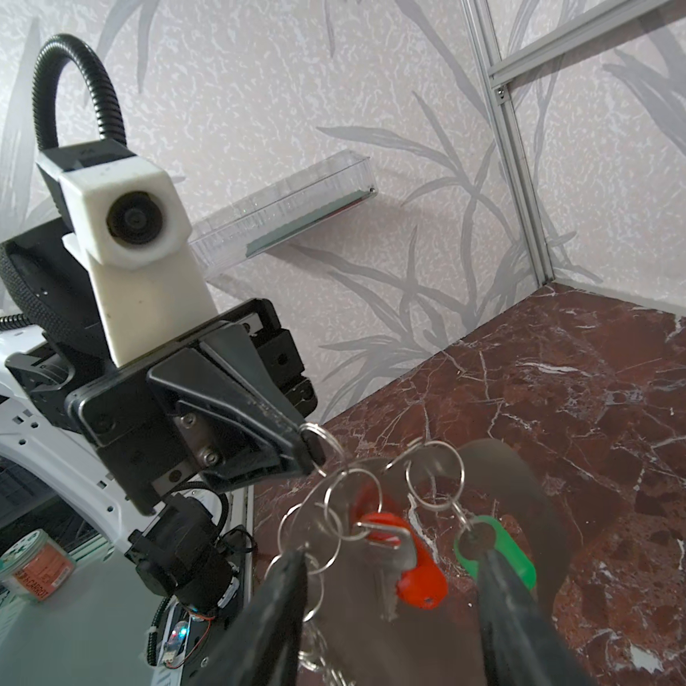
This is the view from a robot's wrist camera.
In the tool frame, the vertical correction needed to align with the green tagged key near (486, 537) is 6.4 centimeters down.
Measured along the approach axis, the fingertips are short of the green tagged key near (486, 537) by 5.8 centimeters.
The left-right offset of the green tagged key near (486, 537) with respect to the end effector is 4.7 centimeters right.
